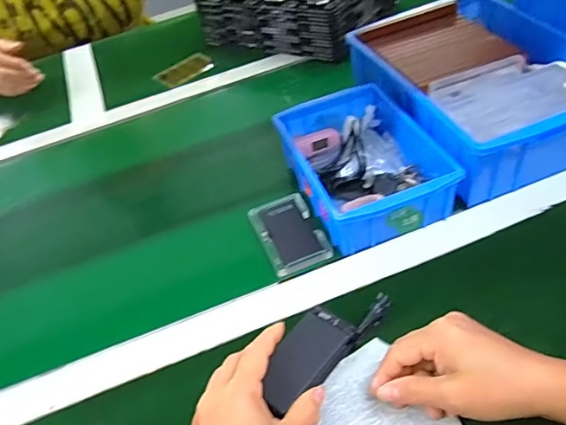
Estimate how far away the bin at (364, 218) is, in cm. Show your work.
Edge pixels: (315, 215), (454, 161)
Real size ~ 16.5 cm
Apparent size = sqrt((454 - 315)**2 + (215 - 161)**2) = 149 px
Focal length ~ 490 px
Distance from the camera = focal length * real size / apparent size = 490 * 16.5 / 149 = 54.3 cm
